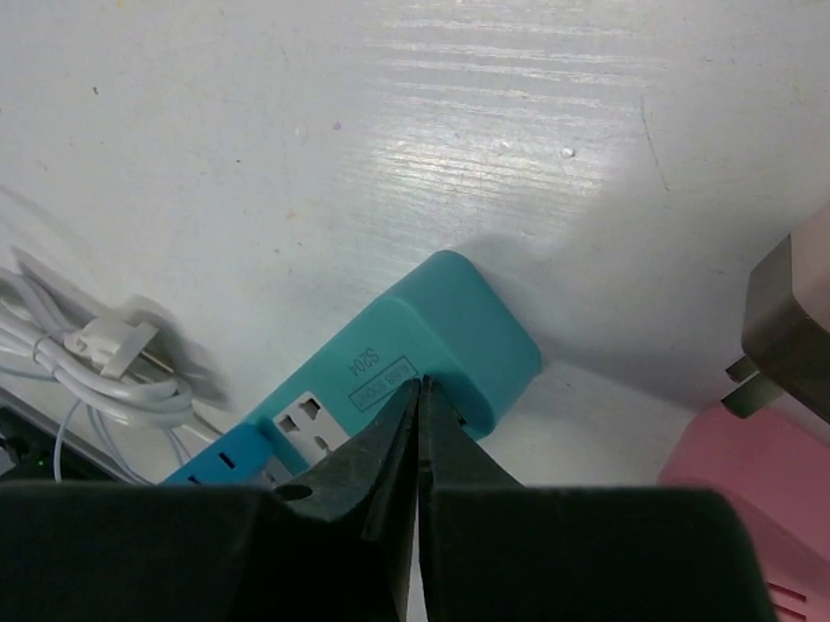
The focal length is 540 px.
Query: If the blue adapter at (439, 324) got shoved toward the plug at (804, 331), would it move to the right from the camera's view?
Result: yes
Query: If depth keying removed only the more distant of the plug at (804, 331) and the blue adapter at (439, 324), would the blue adapter at (439, 324) stay in the picture?
Result: no
Query: If objects are stored in an array ordered by image column, with index 0 at the left, which gets index 0: the plug at (804, 331) or the blue adapter at (439, 324)?
Result: the blue adapter
